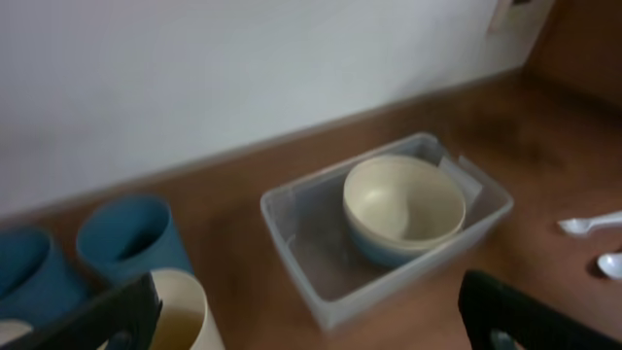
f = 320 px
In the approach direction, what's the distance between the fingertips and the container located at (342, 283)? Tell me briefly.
Roughly 10.6 inches.

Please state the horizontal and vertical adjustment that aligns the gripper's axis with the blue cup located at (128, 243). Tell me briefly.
It's 8.4 inches left and 6.3 inches down.

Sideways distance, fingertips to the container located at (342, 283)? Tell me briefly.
Estimate: 1.7 inches right.

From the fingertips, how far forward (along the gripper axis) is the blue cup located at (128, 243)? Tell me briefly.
I'd say 8.7 inches.

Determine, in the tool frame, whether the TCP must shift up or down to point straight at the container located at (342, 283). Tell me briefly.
Shift down.

